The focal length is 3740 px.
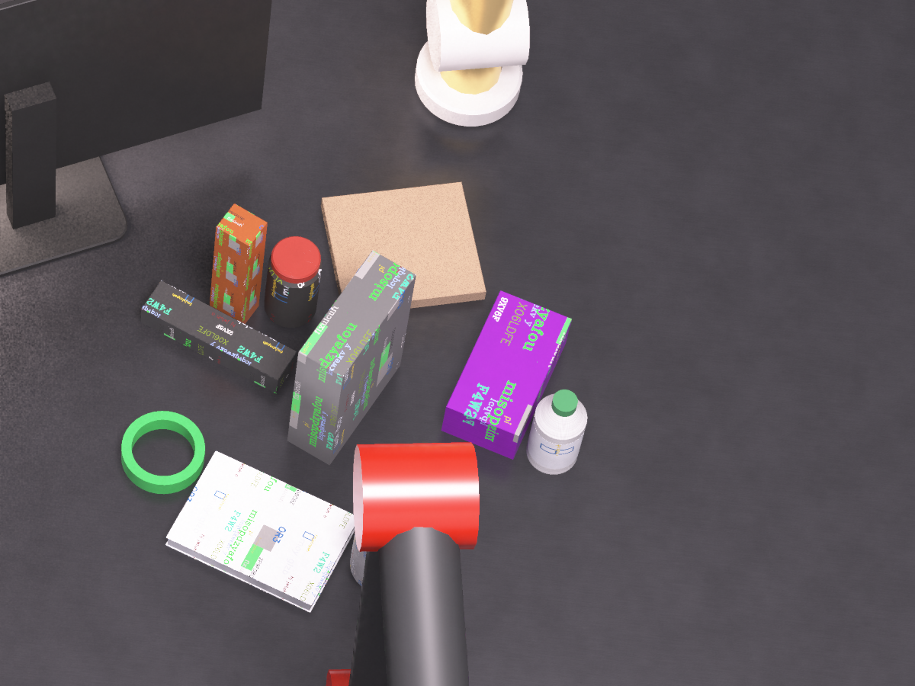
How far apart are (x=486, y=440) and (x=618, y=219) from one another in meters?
0.376

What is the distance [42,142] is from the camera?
4.461 m

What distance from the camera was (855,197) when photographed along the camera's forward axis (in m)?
4.766

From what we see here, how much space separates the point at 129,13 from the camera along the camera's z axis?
14.256 feet

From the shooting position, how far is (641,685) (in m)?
4.404

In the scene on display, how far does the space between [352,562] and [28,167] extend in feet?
2.027

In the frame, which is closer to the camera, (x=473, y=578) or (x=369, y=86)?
(x=473, y=578)

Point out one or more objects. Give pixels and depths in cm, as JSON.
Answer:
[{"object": "box", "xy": [218, 336], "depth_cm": 453.7}]

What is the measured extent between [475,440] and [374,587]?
0.639m

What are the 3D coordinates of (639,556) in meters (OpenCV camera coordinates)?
(0.218, 0.255, 4.487)

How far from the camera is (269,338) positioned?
4.543 meters

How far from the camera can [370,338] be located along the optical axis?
4341 mm

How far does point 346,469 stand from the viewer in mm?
4505

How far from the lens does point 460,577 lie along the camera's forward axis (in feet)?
12.473

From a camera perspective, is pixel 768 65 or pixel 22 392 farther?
pixel 768 65

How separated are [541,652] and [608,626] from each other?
8.9cm

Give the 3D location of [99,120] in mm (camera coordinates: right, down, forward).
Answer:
(-433, -269, 4522)
